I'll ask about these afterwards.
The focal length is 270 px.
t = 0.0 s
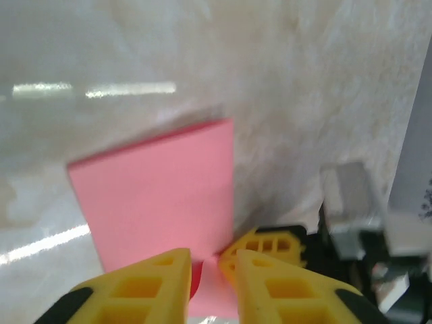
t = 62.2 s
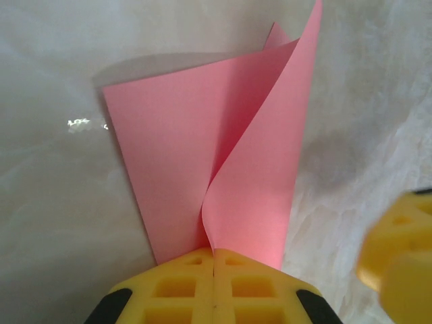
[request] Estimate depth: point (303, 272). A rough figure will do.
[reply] 14 centimetres
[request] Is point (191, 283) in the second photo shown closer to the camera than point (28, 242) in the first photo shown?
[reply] yes
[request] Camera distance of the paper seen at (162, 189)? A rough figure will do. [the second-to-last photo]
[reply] 15 centimetres
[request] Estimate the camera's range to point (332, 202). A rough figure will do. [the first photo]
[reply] 12 centimetres
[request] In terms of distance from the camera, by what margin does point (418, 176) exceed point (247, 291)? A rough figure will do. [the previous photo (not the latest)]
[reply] 50 centimetres
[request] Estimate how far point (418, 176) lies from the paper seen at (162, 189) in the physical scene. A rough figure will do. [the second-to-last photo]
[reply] 63 centimetres
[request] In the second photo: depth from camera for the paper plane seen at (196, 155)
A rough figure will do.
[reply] 8 centimetres
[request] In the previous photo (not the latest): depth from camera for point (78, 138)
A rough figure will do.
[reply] 12 centimetres
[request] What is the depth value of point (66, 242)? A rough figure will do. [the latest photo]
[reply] 6 centimetres
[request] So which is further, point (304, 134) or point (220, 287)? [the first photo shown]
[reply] point (304, 134)
